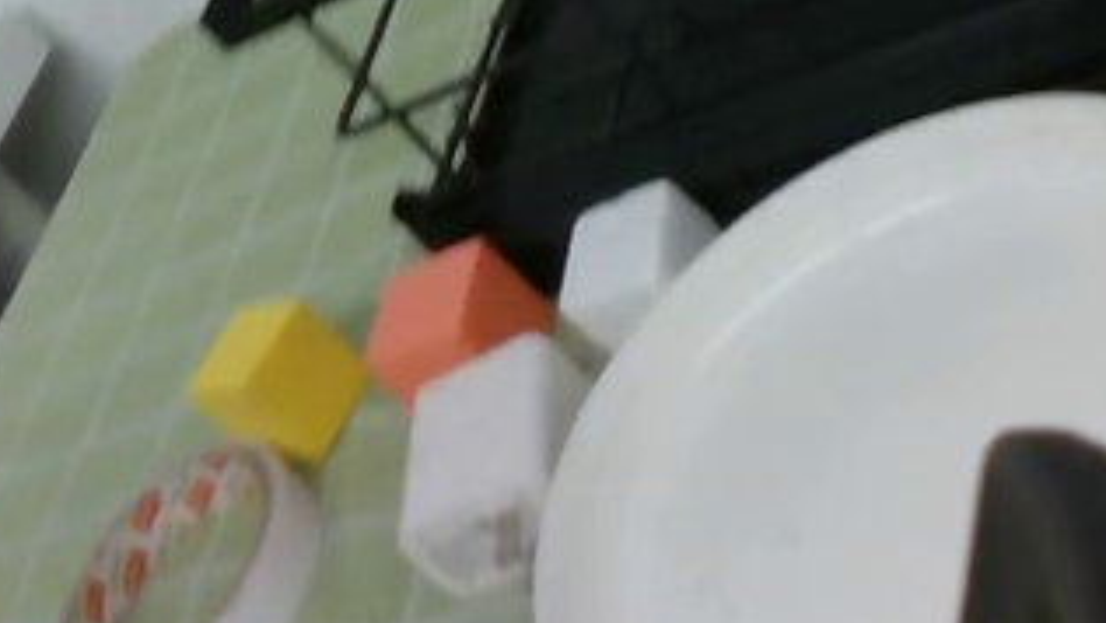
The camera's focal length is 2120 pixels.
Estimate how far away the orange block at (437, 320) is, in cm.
57.9
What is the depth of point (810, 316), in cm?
49.6
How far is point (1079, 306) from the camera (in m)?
0.443
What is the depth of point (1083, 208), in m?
0.459
